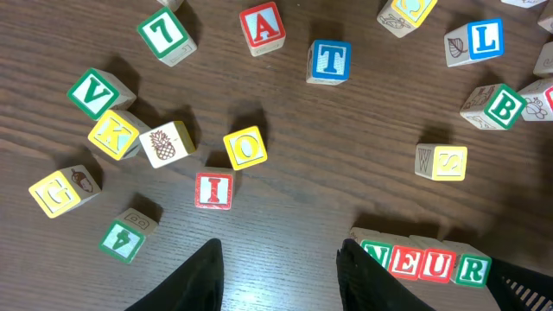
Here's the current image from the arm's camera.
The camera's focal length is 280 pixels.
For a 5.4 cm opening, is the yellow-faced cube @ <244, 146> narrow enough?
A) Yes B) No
A
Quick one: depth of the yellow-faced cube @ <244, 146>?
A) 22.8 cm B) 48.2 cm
A
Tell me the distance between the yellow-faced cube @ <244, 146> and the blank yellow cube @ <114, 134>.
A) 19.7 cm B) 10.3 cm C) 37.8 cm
B
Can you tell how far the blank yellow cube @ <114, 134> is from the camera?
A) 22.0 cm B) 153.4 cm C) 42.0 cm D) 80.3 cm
A
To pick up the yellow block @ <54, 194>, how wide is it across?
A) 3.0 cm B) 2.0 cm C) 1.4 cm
A
